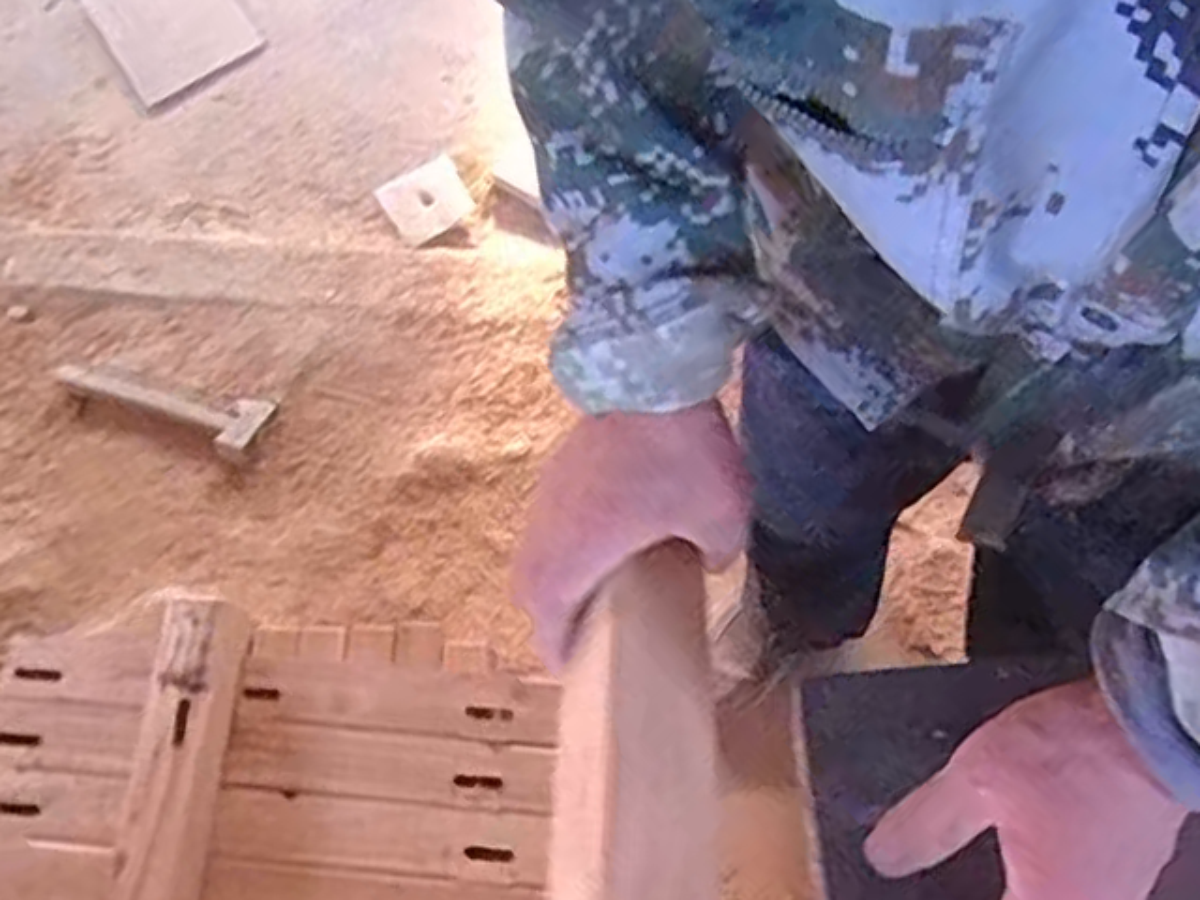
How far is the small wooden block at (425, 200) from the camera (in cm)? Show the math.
Endpoints: (390, 221), (464, 182)
Real size ≈ 13.2 cm
Apparent size = √((464 − 390)² + (221 − 182)²) = 84 px
Focal length ≈ 1080 px
Distance = focal length × real size / apparent size = 1080 × 13.2 / 84 = 169.7 cm
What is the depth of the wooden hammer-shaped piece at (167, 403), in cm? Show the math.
Endpoints: (53, 373), (272, 417)
Real size ≈ 31.5 cm
Apparent size = √((272 − 53)² + (417 − 373)²) = 223 px
Distance = focal length × real size / apparent size = 1080 × 31.5 / 223 = 152.6 cm
